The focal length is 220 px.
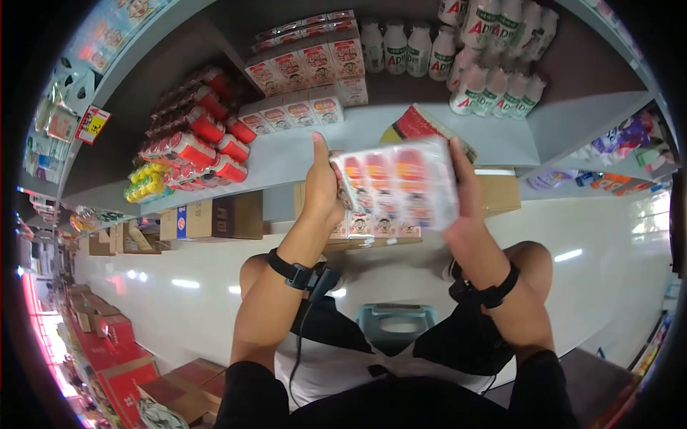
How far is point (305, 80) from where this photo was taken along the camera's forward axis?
0.325 metres

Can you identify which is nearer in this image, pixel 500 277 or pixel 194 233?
pixel 500 277

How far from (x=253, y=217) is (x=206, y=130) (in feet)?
1.731

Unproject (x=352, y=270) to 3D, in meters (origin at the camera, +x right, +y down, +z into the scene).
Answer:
(0.001, 0.198, 0.919)

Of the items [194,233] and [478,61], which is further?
[194,233]

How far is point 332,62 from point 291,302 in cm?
39.2

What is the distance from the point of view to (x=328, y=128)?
424mm

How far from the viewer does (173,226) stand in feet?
1.912

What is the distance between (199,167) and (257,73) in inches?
8.36

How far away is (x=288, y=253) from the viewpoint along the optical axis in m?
0.300

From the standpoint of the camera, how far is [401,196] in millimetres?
231

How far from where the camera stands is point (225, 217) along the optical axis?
0.623m

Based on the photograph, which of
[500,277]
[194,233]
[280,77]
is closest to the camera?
[500,277]

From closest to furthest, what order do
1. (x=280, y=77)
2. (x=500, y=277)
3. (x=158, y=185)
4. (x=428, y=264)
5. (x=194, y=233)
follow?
(x=500, y=277) < (x=280, y=77) < (x=158, y=185) < (x=194, y=233) < (x=428, y=264)

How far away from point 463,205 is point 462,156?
60 mm

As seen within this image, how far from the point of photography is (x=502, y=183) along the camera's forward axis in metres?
0.477

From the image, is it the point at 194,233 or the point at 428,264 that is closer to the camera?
the point at 194,233

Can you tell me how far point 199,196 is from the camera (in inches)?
18.27

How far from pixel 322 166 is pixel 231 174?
22.4 cm

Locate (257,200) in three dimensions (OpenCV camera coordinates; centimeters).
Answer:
(-39.4, -9.6, 84.9)

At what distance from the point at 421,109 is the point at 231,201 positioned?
2.155 feet

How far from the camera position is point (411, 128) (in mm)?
268

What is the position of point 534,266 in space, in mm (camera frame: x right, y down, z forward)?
(315, 73, 279)
